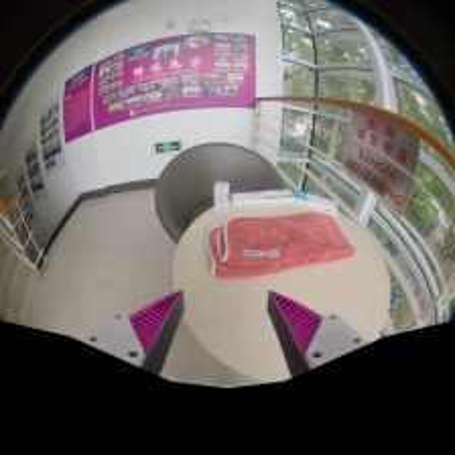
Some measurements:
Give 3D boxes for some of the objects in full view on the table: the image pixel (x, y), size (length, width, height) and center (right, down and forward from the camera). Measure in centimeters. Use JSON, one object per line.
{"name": "red towel", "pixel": [244, 246], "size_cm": [36.5, 17.5, 3.1], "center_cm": [13.9, 2.9, 42.2]}

